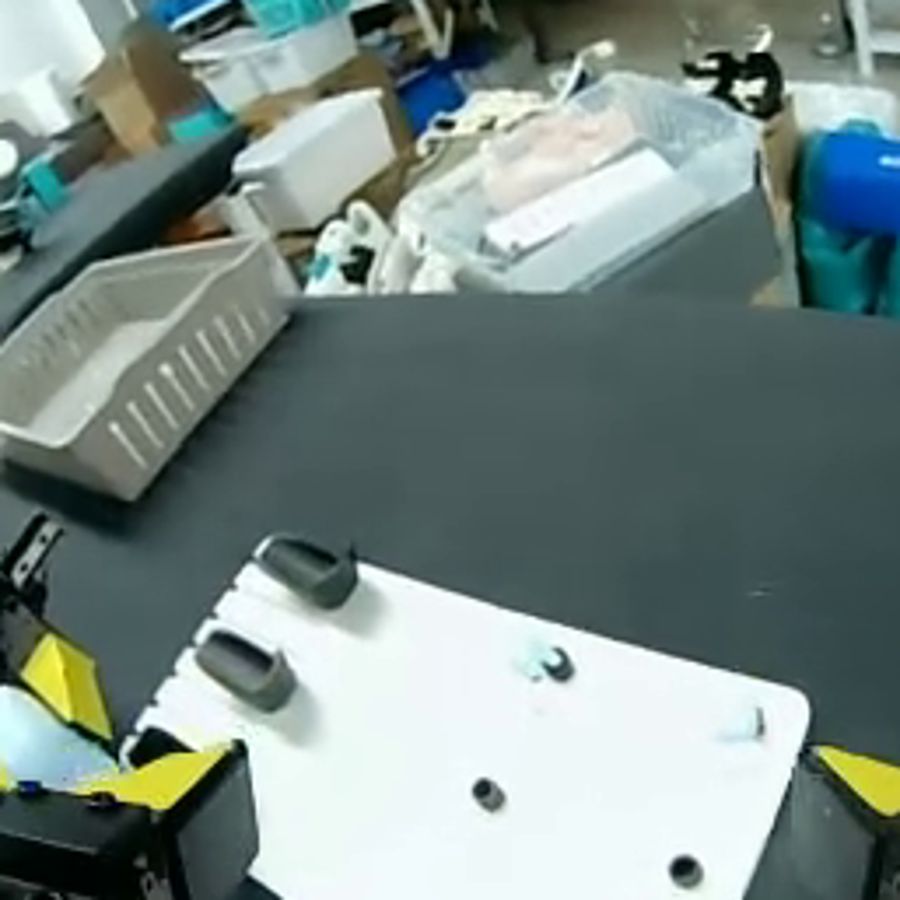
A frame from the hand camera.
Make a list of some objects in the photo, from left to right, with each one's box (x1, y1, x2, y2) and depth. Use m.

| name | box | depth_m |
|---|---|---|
| cardboard box | [81, 21, 207, 154] | 2.793 |
| white storage box | [182, 14, 357, 112] | 2.427 |
| black plastic part | [196, 630, 298, 711] | 0.300 |
| white storage box | [235, 88, 396, 231] | 1.659 |
| black plastic part | [256, 536, 361, 609] | 0.332 |
| white storage box | [399, 74, 760, 291] | 0.821 |

